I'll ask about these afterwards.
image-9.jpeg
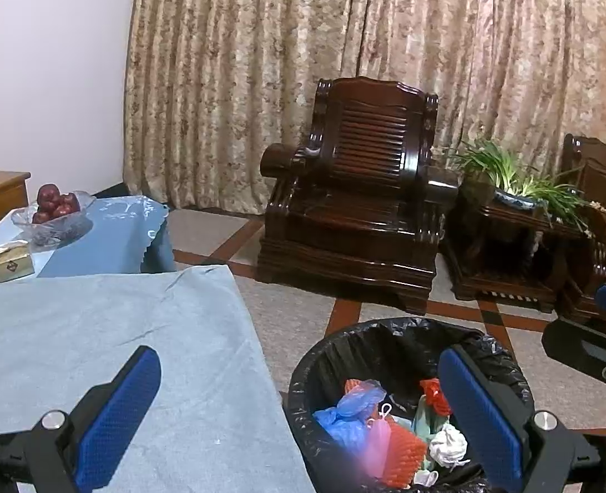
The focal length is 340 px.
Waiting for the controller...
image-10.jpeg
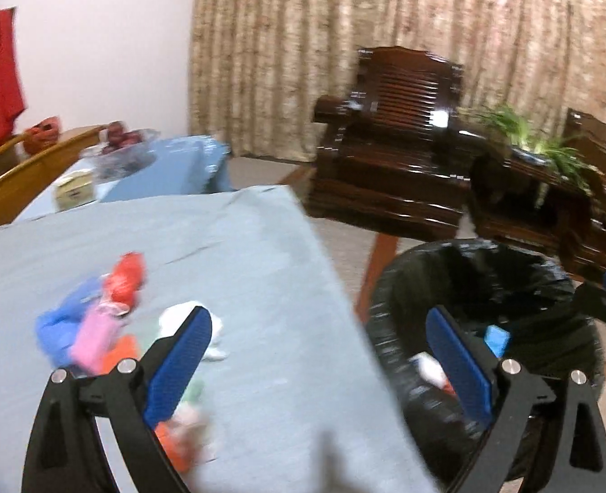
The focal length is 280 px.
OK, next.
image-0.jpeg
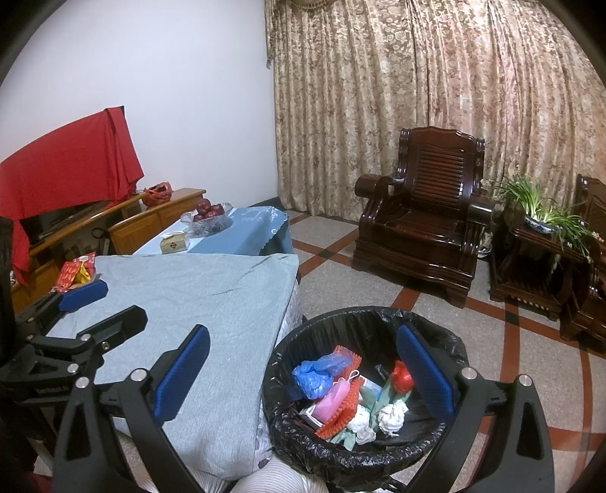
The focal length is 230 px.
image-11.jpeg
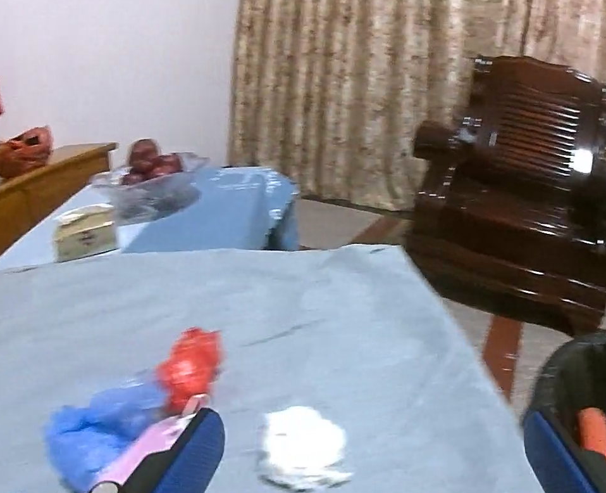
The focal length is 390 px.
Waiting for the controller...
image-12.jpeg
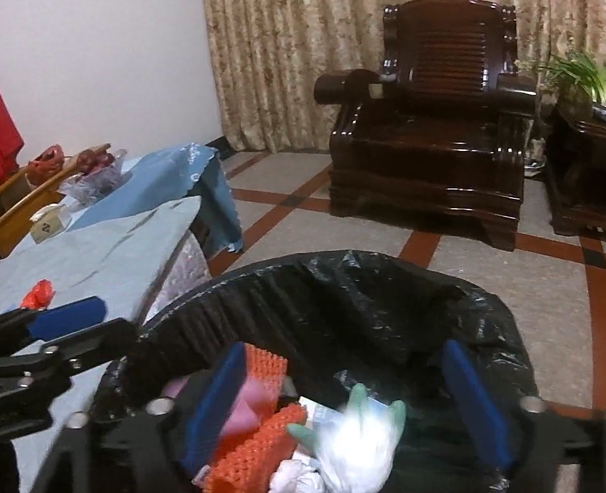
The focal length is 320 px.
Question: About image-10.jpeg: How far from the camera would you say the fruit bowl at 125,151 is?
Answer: 0.60 metres

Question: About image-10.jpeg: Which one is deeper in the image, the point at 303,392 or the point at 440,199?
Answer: the point at 440,199

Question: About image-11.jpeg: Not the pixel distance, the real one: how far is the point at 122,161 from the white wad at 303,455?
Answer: 2.02 metres

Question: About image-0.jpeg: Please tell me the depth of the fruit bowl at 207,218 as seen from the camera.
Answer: 0.97 metres

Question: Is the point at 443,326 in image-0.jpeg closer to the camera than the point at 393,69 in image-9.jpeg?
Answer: yes

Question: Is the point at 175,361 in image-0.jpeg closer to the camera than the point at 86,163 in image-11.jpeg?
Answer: yes

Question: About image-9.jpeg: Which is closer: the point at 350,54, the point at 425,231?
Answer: the point at 425,231

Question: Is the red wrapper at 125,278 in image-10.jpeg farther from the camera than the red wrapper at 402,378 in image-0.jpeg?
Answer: no

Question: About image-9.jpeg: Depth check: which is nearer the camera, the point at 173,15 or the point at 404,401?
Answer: the point at 404,401

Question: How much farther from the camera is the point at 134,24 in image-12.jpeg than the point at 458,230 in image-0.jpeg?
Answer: 0.40 metres

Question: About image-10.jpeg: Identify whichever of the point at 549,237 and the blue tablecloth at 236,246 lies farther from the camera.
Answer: the point at 549,237

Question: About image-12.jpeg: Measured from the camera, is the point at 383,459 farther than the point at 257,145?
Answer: no

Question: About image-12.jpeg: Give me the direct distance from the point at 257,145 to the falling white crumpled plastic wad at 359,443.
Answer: 2.50 metres

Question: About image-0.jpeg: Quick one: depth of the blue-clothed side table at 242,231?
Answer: 0.99 metres

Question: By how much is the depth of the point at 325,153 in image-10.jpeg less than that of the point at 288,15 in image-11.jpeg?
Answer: 0.87 metres

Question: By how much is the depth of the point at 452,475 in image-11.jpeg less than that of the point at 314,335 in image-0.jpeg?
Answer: 0.21 metres

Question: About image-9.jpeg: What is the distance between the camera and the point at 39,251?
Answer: 0.70 metres

